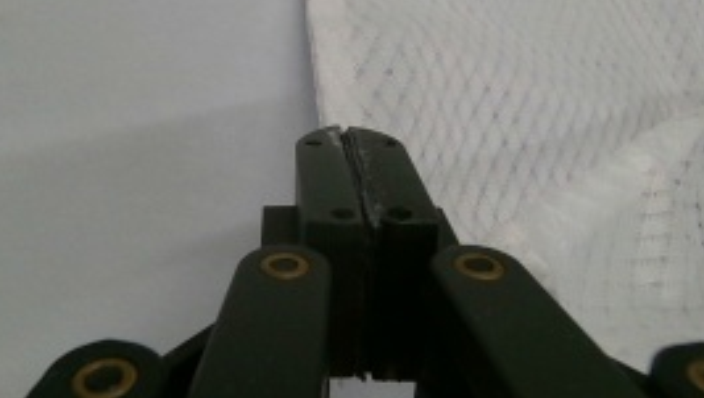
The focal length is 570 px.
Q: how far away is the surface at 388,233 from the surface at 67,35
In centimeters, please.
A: 9.2 cm
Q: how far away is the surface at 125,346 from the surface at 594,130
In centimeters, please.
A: 15.3 cm
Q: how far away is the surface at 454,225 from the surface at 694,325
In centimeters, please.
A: 7.8 cm
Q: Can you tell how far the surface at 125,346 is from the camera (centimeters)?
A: 6.0 cm
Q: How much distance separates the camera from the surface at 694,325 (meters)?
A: 0.166 m
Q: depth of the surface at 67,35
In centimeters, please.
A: 12.3 cm
